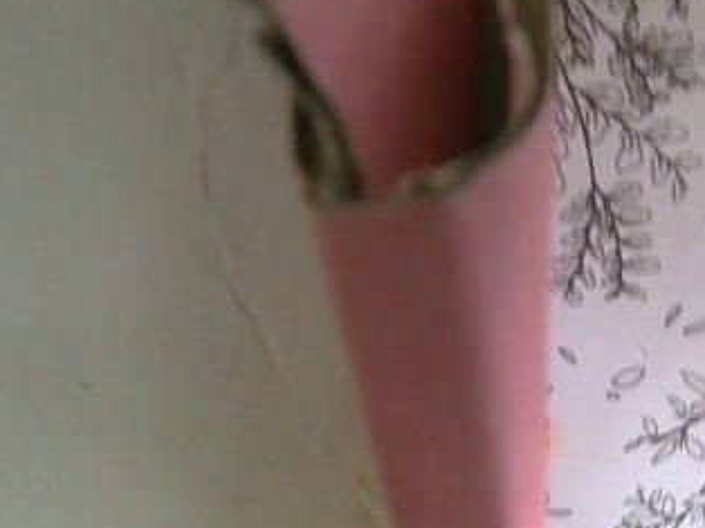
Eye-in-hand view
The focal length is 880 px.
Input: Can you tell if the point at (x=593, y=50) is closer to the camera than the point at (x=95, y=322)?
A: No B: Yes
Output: B
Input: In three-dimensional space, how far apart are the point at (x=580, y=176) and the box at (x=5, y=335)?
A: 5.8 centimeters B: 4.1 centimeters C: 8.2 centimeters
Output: C
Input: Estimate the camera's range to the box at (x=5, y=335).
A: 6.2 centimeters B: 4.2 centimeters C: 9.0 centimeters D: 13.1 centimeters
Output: D
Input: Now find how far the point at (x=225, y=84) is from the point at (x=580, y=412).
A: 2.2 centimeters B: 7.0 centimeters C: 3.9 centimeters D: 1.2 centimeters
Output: B
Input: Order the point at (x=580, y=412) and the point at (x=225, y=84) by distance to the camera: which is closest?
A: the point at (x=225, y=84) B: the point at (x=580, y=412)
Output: A
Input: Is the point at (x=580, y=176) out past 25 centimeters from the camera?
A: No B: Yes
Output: A
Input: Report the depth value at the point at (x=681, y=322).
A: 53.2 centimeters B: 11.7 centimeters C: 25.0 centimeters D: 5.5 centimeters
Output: B
